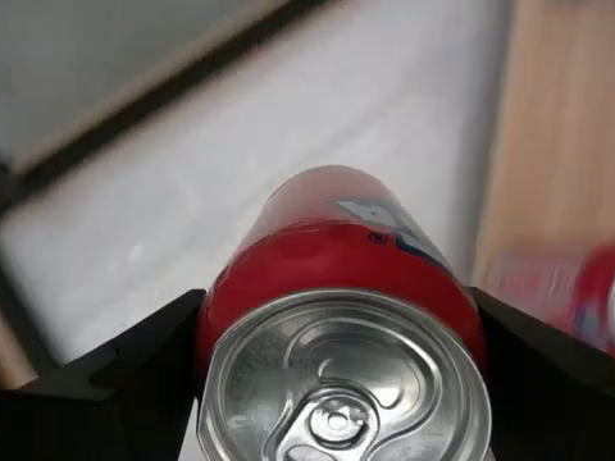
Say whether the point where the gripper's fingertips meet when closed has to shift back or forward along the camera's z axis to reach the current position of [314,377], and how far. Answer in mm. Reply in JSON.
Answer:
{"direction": "back", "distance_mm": 32}

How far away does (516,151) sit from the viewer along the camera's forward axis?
1.058 ft

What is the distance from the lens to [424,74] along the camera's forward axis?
369mm

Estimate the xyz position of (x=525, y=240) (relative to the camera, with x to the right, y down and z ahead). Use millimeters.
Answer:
(161, 7, 317)

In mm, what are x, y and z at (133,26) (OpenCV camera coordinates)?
(-161, -189, 374)

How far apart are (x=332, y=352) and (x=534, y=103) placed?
0.32m

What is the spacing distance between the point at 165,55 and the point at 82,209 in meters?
0.16

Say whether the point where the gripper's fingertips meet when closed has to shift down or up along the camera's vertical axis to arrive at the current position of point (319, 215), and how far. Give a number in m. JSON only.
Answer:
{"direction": "up", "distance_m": 0.024}

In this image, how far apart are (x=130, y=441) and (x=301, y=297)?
35 millimetres

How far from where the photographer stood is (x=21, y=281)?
13.74 inches

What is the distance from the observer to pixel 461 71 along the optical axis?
0.37 metres

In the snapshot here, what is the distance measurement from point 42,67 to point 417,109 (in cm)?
34.4

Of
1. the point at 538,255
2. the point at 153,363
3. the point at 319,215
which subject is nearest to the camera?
the point at 153,363

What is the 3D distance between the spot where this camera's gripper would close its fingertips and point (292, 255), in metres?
0.03

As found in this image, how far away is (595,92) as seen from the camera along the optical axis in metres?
0.33

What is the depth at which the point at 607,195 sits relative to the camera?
322 millimetres

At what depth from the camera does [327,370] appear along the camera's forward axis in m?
0.08

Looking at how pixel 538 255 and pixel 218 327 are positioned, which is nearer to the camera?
pixel 218 327

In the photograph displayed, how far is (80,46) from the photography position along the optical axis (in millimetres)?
371

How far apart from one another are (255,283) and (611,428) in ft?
0.19

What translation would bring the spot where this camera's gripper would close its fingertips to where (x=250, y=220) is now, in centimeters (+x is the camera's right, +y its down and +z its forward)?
(-5.3, -2.8, 24.7)

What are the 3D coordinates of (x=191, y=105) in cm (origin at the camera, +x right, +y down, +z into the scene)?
(-10.3, -11.0, 36.1)

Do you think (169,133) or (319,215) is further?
(169,133)

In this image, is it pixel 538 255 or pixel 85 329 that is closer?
pixel 538 255

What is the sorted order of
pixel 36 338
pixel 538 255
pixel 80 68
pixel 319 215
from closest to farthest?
1. pixel 319 215
2. pixel 538 255
3. pixel 36 338
4. pixel 80 68

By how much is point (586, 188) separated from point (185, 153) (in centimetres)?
32.0

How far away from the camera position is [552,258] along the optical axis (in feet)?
0.81
